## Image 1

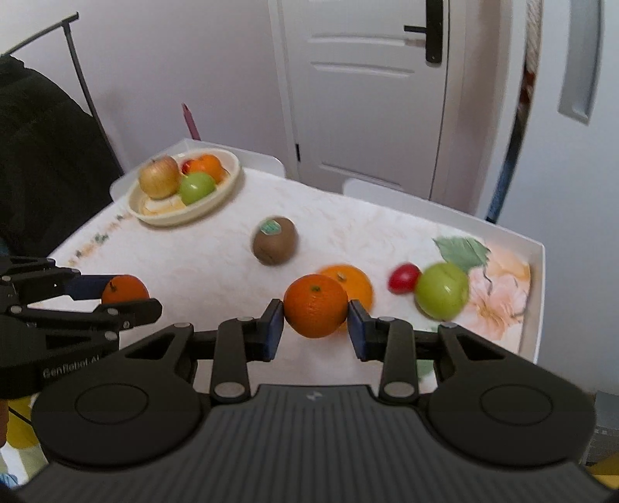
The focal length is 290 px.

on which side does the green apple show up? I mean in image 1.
right
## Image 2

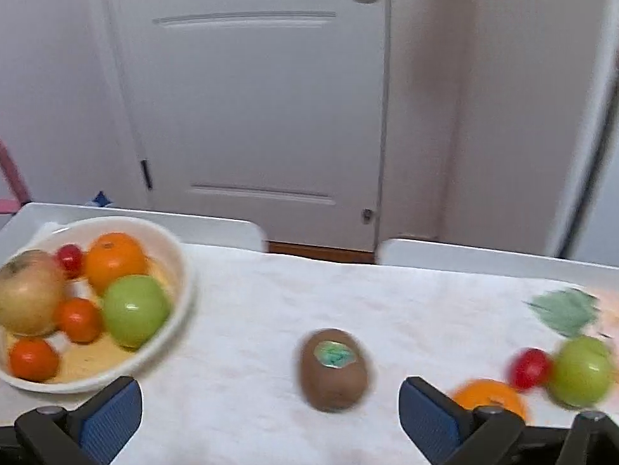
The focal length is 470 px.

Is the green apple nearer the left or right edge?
left
